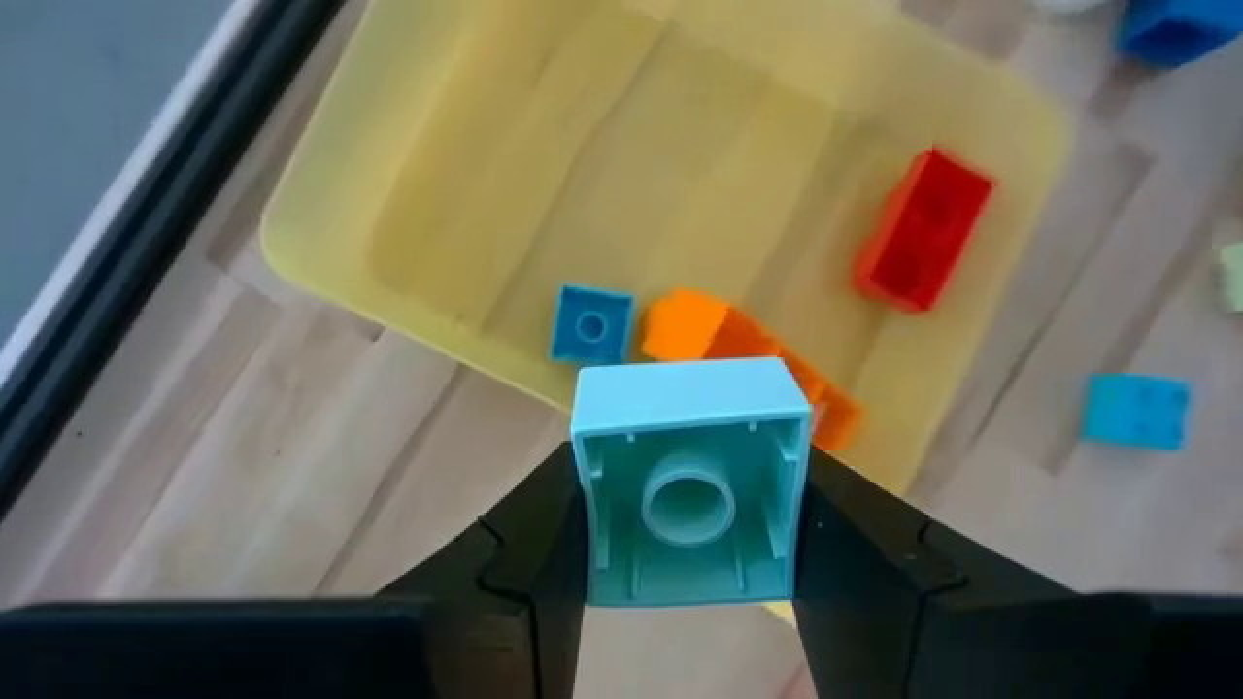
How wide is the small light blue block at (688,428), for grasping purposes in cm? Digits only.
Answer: 3.0
